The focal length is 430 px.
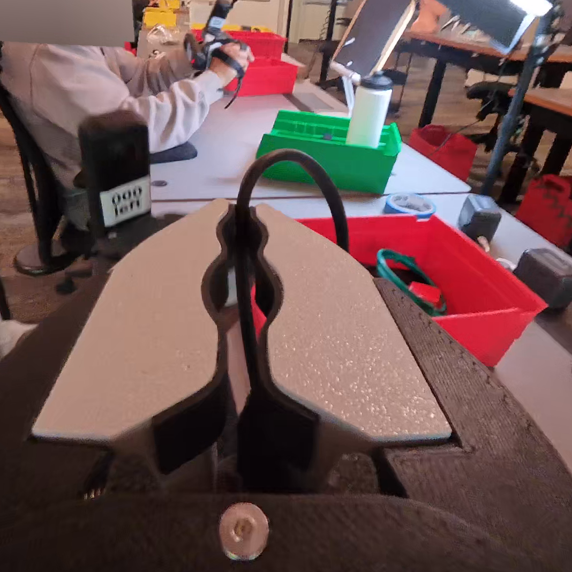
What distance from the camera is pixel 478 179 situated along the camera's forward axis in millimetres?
3101

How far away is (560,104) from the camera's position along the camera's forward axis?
1.938 m

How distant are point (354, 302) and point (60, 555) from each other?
0.064m

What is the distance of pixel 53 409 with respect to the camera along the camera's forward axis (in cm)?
6.7

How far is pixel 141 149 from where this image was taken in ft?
0.910

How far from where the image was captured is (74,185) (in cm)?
100.5

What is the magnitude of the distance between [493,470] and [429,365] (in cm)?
1.8

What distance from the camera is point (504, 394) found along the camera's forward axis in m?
0.078

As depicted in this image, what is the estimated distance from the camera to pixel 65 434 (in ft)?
0.211

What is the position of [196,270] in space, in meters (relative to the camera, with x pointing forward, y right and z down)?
(0.096, -0.021, -0.004)

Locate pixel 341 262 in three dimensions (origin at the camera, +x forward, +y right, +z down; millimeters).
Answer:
(103, 12, -7)

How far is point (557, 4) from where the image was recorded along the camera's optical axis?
80.4 centimetres

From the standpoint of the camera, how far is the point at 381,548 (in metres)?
0.054

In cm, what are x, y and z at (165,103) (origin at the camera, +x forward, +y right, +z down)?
(86.8, -26.5, -40.0)

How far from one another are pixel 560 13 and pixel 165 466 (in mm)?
1061
